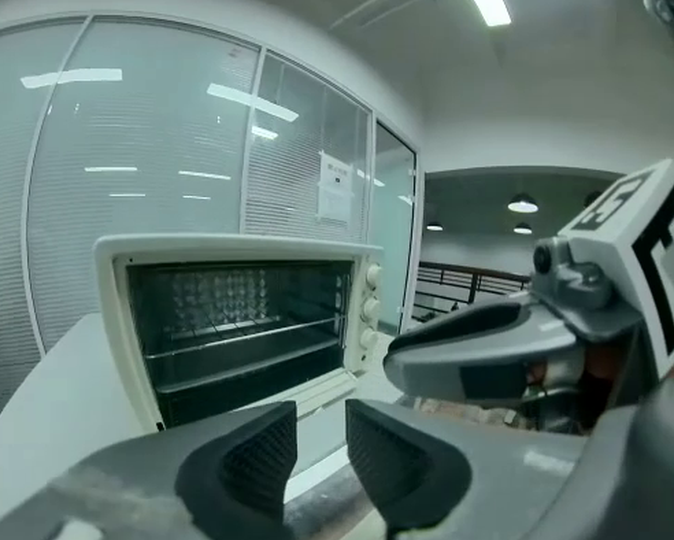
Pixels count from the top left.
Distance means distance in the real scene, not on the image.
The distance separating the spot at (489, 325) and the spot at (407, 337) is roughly 6.0 cm.
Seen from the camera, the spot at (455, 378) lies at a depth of 8.5 cm.
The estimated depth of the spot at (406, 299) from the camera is 251.7 cm.
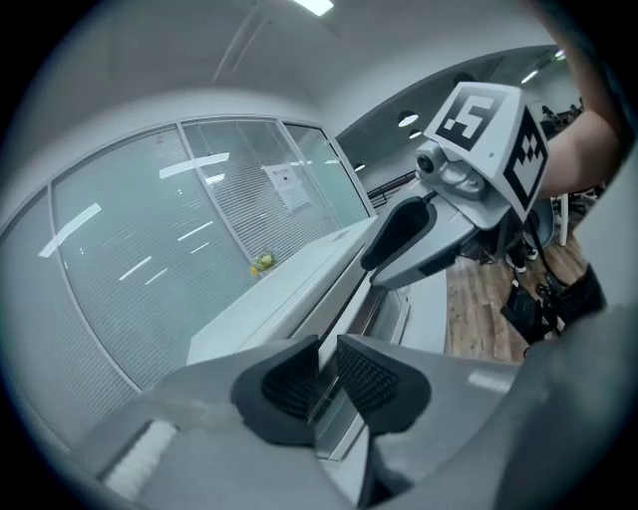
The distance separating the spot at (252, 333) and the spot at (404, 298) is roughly 34.2 cm.
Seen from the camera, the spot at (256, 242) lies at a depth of 101.6 cm.
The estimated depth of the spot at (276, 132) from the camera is 129.2 cm.
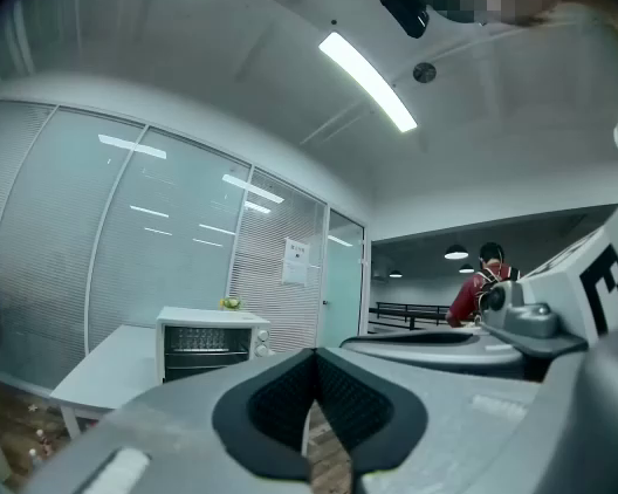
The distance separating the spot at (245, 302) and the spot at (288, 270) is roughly 54.5 cm.
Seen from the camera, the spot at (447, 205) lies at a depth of 205.9 cm.
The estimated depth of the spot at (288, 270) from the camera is 180.8 cm.
